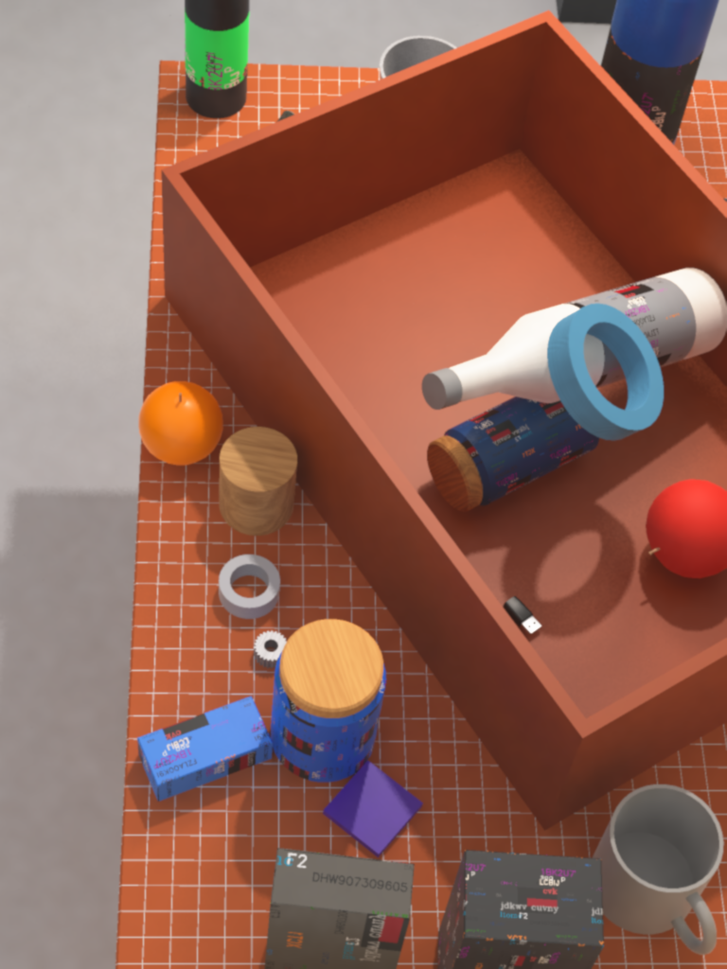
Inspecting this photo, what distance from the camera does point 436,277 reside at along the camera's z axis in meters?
1.725

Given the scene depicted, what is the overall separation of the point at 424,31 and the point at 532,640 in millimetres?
1476

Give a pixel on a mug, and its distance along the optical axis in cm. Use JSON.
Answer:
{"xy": [663, 856], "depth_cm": 143.3}

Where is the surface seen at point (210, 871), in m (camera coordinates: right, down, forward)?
(-0.115, 0.292, 1.404)

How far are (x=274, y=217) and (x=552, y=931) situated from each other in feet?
2.392

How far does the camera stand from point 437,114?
5.561 feet

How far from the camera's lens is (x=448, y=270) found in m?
1.731

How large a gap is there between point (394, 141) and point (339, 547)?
1.273ft

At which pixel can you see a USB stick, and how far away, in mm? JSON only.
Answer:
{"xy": [522, 615], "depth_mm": 1527}

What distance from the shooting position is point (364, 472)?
1.444 metres

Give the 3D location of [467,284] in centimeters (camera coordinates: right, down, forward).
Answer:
(9.6, -18.5, 172.3)

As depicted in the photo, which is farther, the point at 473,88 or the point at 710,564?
the point at 473,88

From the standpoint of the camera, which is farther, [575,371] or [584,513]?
[584,513]

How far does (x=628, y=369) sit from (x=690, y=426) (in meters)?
0.160

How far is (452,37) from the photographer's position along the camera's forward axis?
276.4 centimetres

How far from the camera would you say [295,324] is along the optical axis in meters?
1.684

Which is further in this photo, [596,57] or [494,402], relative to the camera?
[596,57]

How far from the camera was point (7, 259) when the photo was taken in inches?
97.58

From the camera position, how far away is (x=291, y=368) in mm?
1487
